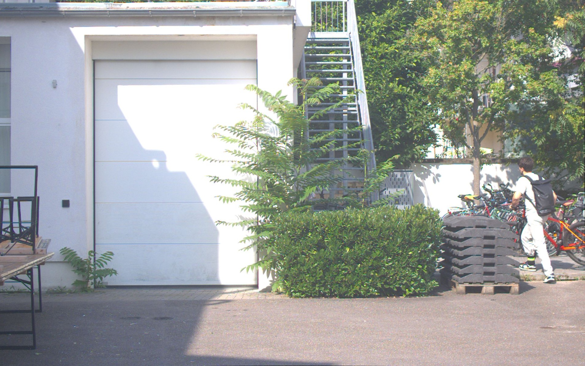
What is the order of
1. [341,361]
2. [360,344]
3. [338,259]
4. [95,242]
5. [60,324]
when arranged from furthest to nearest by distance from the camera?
[95,242] → [338,259] → [60,324] → [360,344] → [341,361]

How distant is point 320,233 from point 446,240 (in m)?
1.64

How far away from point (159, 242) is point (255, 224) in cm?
183

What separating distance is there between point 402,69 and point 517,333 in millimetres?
15906

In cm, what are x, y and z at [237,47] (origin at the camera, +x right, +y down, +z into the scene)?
(-79, -194, 1548)

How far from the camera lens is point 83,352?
8.85 m

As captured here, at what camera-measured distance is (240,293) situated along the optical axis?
48.5ft

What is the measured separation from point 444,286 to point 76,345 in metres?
5.41

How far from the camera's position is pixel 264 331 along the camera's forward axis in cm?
1021

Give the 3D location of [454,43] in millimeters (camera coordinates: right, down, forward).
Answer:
(3319, -2740, 21184)

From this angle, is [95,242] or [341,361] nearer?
[341,361]

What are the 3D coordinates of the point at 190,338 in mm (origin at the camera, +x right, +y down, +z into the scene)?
(-935, 1470, 9732)

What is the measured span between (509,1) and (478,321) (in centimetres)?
1163

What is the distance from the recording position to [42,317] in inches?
436

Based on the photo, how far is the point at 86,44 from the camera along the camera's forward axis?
14.8 metres

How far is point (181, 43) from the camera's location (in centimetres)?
1544

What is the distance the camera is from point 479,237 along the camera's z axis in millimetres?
13331

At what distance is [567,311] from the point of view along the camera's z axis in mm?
12020

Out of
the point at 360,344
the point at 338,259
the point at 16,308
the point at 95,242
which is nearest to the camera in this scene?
the point at 360,344

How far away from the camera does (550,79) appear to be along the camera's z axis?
73.0ft

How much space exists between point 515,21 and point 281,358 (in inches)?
561

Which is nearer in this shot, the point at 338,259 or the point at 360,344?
the point at 360,344

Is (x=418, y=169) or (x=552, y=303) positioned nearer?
(x=552, y=303)
